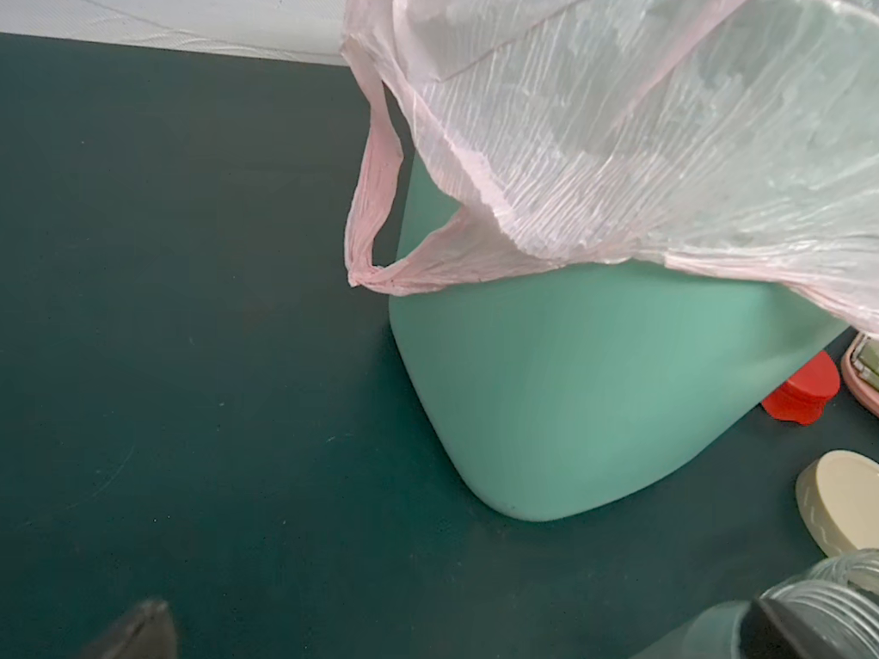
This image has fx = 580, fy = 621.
1. Please estimate the fingertips' distance from the beige lid located at (x=857, y=508).
A: 10.3 centimetres
B: 19.6 centimetres
C: 37.4 centimetres
C
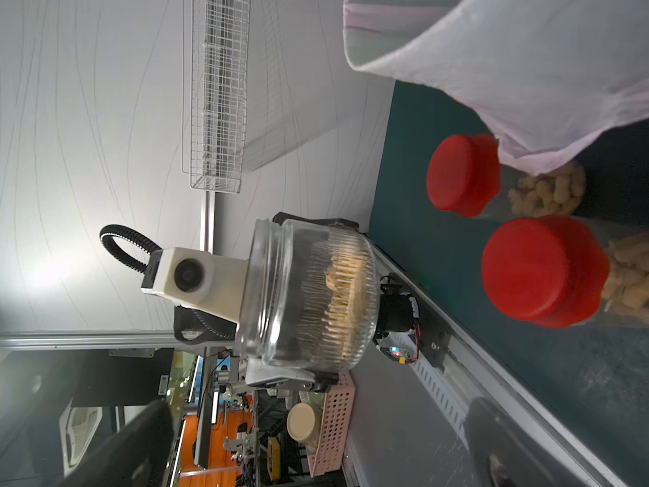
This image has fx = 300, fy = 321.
2. Please estimate the fingertips' distance from the jar located at (x=476, y=187).
A: 23.6 centimetres
B: 12.9 centimetres
C: 7.0 centimetres
D: 43.1 centimetres
A
